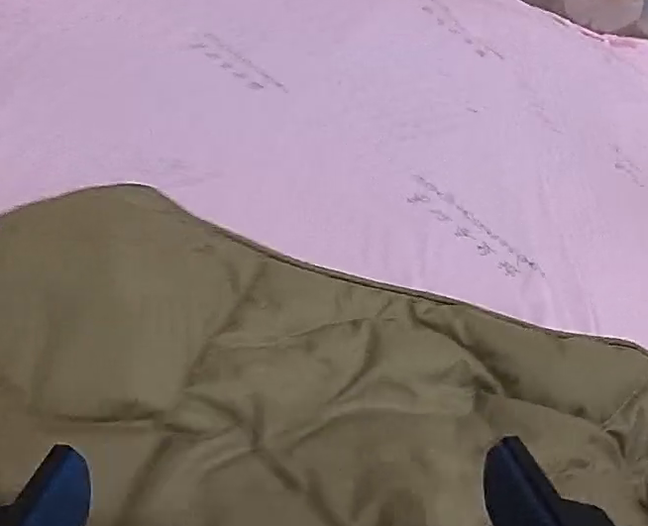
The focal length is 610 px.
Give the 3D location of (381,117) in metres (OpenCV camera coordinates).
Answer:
(0.042, -0.103, 0.422)

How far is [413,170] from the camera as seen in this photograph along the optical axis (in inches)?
14.96

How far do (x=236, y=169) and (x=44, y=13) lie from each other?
0.221 metres

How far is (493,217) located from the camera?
0.363 m

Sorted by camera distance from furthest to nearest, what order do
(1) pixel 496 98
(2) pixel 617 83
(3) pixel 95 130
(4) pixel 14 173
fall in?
(2) pixel 617 83, (1) pixel 496 98, (3) pixel 95 130, (4) pixel 14 173

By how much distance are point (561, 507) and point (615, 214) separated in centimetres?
37.0

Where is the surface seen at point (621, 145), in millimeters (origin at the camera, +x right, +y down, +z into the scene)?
(263, -104, 484)

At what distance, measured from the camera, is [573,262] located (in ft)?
1.147

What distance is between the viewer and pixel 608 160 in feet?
1.505

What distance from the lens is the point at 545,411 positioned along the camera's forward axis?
20.1 cm

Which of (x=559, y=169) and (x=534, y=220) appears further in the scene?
(x=559, y=169)

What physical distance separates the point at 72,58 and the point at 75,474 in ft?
1.161

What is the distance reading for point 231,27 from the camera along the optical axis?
1.548 feet

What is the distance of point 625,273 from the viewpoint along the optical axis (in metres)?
0.356

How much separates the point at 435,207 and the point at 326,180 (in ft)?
0.217

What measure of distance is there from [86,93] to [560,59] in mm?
453

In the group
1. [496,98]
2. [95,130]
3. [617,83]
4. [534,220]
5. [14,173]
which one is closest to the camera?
[14,173]

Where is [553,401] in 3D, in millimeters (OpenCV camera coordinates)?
(84, 50, 206)

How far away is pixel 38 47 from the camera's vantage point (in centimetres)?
37.3

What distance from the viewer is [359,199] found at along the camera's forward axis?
0.343 meters

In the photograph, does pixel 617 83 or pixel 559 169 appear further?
pixel 617 83

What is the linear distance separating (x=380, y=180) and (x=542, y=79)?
0.265 m

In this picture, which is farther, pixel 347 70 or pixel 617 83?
pixel 617 83
